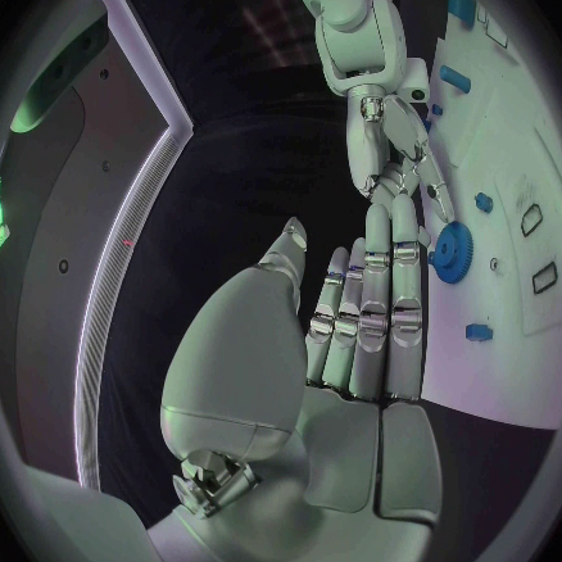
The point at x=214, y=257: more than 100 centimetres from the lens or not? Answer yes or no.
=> no
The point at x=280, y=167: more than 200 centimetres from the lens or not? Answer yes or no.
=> no
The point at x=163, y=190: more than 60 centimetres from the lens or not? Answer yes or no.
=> yes
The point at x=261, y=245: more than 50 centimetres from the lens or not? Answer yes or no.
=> yes
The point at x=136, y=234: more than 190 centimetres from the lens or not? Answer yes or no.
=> no
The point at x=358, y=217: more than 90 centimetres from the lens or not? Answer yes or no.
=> no
